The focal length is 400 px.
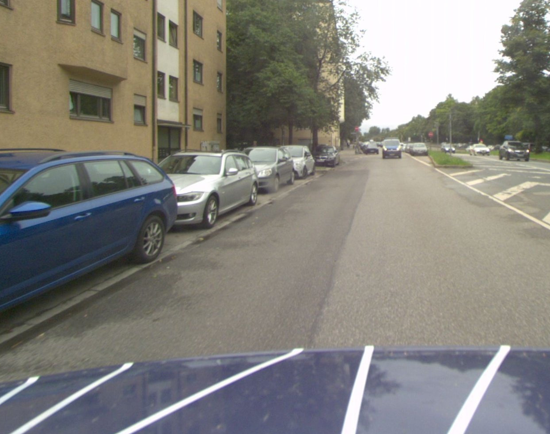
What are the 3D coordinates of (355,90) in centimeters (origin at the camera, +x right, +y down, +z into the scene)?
(699, -1080, 3293)

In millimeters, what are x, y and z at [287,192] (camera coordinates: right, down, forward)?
(542, -859, 14262)

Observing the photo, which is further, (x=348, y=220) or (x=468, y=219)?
(x=348, y=220)

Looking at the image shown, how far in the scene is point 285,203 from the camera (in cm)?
1176

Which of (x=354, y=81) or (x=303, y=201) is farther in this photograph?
(x=354, y=81)

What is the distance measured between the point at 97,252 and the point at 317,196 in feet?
28.0

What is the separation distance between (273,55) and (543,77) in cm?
2580

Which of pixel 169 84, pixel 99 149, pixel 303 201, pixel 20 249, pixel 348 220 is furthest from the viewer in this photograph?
pixel 169 84

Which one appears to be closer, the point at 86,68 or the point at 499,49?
the point at 86,68

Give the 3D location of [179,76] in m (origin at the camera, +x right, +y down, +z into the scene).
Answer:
(-4.79, -7.35, 21.79)

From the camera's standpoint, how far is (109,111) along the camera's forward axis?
16.5 metres

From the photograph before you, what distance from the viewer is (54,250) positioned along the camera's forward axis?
444 centimetres

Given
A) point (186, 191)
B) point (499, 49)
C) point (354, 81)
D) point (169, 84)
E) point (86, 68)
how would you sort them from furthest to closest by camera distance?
point (499, 49)
point (354, 81)
point (169, 84)
point (86, 68)
point (186, 191)

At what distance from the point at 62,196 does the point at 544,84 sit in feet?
128

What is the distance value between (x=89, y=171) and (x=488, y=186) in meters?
12.1

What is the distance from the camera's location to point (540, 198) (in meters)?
9.59

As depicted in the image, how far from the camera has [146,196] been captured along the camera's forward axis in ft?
19.9

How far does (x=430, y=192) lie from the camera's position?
1207cm

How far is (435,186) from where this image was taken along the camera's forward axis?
45.3 ft

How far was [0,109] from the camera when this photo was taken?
12208 millimetres

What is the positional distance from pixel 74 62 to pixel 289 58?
49.3ft

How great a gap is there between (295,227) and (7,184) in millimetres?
4985

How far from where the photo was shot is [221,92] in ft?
90.9
